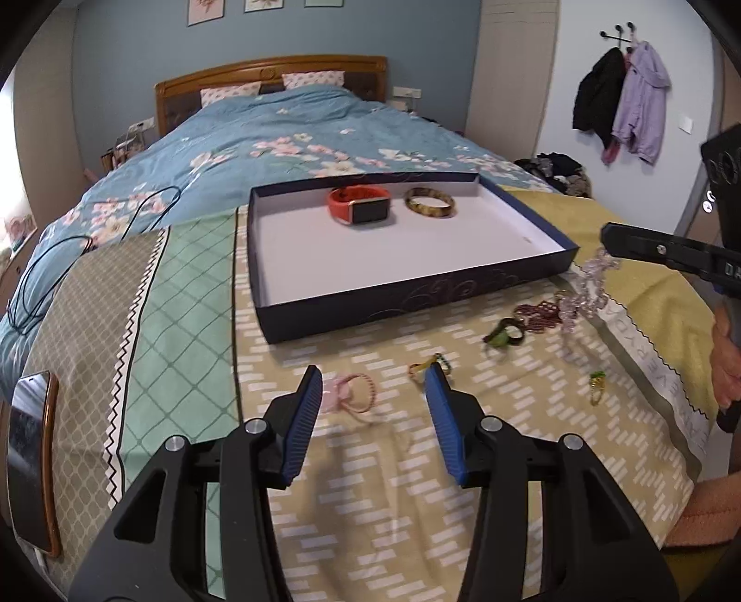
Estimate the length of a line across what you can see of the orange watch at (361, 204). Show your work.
Real span: about 6.1 cm
Opposite edges: (328, 208), (390, 201)
Span in the image = sqrt((390 - 328)^2 + (208 - 201)^2) = 62 px
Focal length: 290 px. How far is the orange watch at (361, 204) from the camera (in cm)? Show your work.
Distance from the camera = focal length * real span / span in the image = 290 * 6.1 / 62 = 28.5 cm
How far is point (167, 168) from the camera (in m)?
0.694
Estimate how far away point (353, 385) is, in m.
0.154
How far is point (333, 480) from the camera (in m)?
0.113
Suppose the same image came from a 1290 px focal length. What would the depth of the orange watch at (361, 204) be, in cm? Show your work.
Distance from the camera = focal length * real span / span in the image = 1290 * 6.1 / 62 = 126.9 cm
